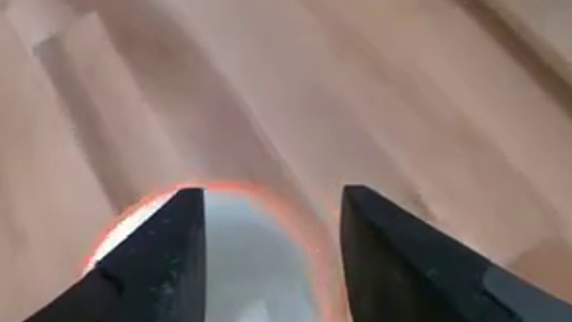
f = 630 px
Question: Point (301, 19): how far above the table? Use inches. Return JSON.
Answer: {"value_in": 0.0}

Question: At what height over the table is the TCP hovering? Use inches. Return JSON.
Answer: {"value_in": 7.6}

